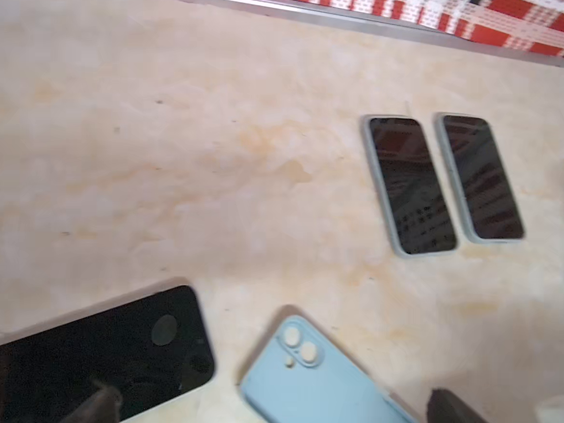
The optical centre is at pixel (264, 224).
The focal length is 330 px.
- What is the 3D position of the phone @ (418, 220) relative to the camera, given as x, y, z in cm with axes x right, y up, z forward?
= [14.4, 0.3, 32.3]
